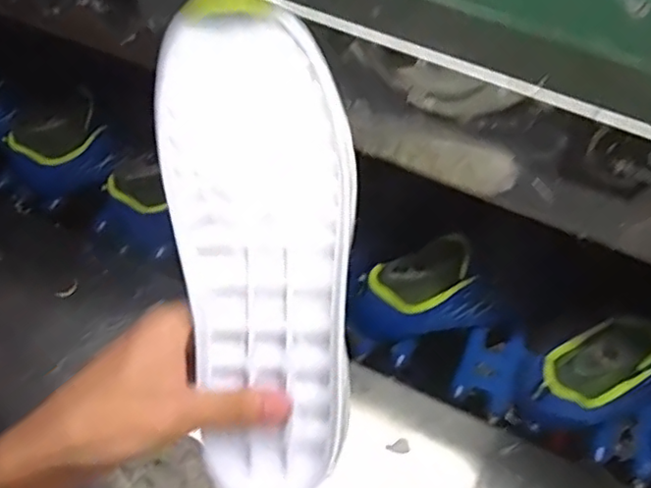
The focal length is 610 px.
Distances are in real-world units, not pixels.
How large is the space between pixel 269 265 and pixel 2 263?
42.8cm

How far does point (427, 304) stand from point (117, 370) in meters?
0.361

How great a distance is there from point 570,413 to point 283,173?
1.356ft

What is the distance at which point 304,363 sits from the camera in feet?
1.001

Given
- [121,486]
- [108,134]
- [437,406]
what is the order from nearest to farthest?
[121,486]
[437,406]
[108,134]

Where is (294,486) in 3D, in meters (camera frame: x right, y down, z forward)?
(-0.017, 0.125, 0.309)

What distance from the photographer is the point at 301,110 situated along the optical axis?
29.4 centimetres

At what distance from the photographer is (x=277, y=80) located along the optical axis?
0.291 metres

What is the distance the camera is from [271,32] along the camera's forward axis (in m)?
0.284

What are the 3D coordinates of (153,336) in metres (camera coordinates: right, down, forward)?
(-0.086, 0.046, 0.294)

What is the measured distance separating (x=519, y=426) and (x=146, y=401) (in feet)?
1.467

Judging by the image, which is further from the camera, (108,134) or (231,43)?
(108,134)

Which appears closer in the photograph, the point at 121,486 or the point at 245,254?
the point at 245,254

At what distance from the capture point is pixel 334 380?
0.306 metres

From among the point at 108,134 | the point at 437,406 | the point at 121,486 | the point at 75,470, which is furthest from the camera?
the point at 108,134

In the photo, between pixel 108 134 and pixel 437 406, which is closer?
pixel 437 406

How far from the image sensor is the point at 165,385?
28.2cm

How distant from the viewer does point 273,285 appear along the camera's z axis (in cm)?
30.1

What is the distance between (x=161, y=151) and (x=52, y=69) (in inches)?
17.83

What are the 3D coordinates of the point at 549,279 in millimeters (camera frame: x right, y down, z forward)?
(225, 37, 650)

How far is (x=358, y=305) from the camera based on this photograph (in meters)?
0.635

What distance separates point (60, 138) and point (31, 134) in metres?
0.029

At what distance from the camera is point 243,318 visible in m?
0.304
